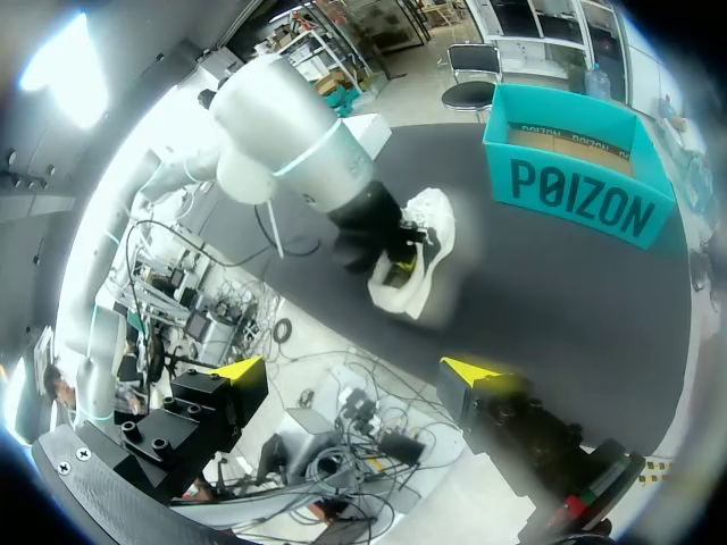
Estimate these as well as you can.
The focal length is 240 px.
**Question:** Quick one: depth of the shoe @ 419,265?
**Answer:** 395 mm

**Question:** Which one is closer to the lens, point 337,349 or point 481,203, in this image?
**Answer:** Point 481,203

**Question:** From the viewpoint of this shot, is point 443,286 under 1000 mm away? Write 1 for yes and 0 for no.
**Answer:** 1

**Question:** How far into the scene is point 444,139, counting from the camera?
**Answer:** 596 mm

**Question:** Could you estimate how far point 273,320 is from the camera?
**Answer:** 1818 mm

